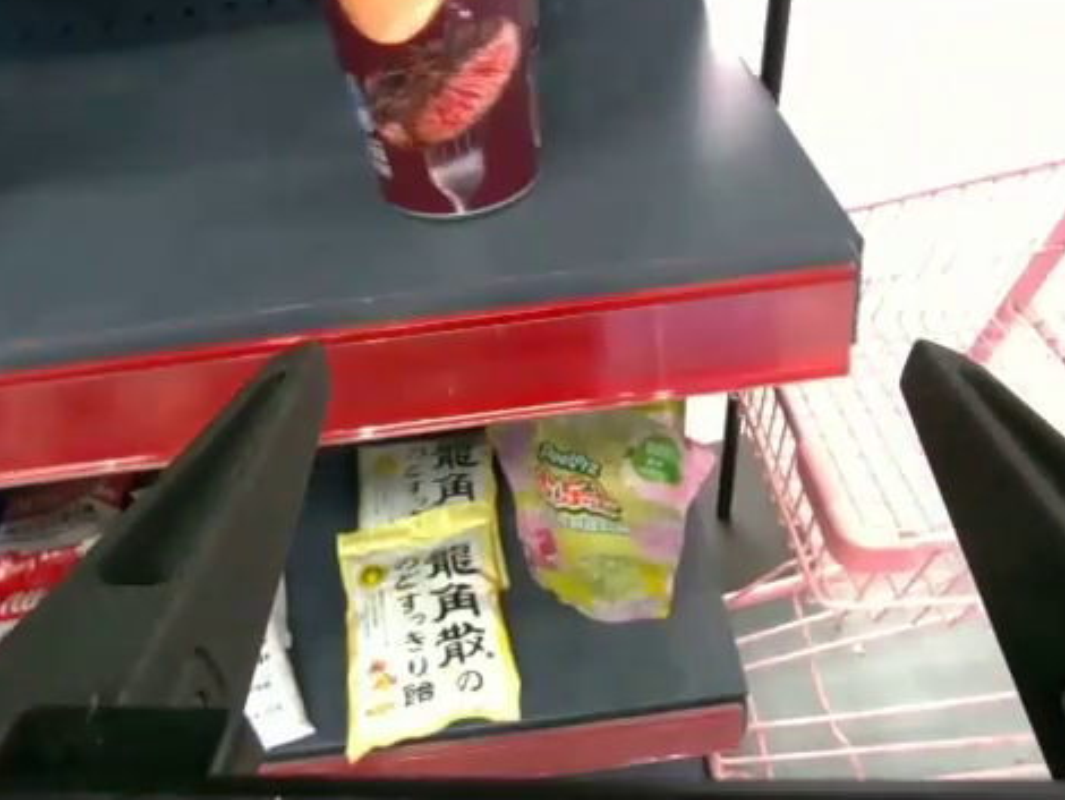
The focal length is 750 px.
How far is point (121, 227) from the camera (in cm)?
31.6
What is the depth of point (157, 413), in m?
0.256
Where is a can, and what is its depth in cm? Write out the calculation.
Pixel: (433, 39)
Opposite edges: (357, 102), (536, 97)
Size in pixels = sqrt((536 - 357)^2 + (102 - 97)^2) = 179 px
Real size ≈ 6.2 cm
Depth = focal length * real size / size in pixels = 750 * 6.2 / 179 = 26.0 cm
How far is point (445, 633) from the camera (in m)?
0.585
